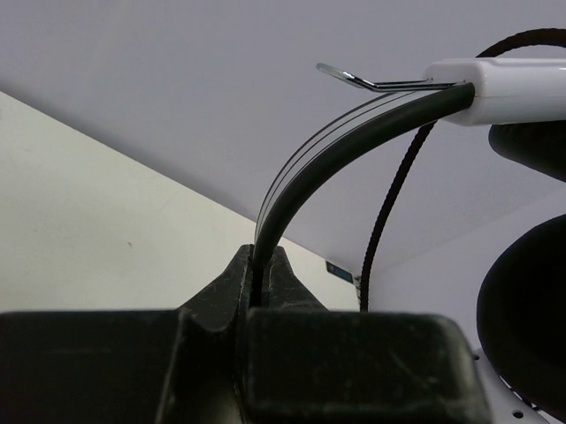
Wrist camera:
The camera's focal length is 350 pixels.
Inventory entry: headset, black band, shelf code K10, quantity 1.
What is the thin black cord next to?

The thick curved black band

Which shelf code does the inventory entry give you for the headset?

The shelf code for the headset is K10.

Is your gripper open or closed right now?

Closed, around a black band

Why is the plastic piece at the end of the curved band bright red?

It isn't red; it's white.

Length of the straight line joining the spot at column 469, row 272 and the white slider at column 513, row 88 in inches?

31.5 in.

